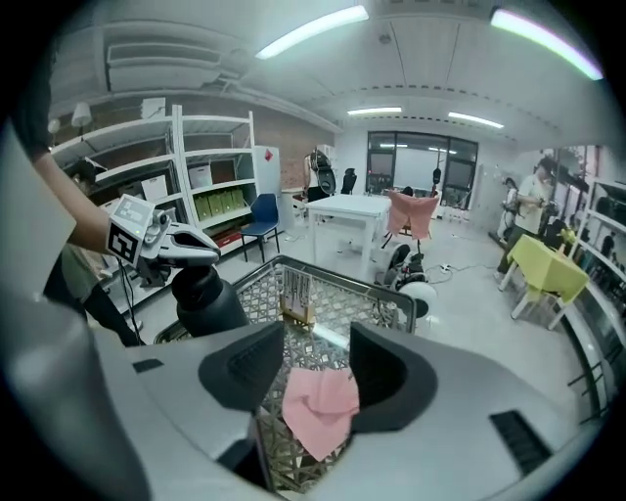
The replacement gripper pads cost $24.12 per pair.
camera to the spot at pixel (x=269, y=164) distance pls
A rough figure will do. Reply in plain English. Somewhere near 2.07 meters.
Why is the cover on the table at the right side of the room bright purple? The cover on that table isn't purple; it is yellow-green.
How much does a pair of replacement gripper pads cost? A pair of replacement gripper pads costs $24.12.
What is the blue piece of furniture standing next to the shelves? A chair
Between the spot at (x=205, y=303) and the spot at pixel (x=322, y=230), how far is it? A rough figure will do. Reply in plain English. 1.10 meters or so.
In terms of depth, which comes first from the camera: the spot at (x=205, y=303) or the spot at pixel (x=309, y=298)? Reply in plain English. Should be the spot at (x=205, y=303).
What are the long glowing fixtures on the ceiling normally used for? Lighting the room
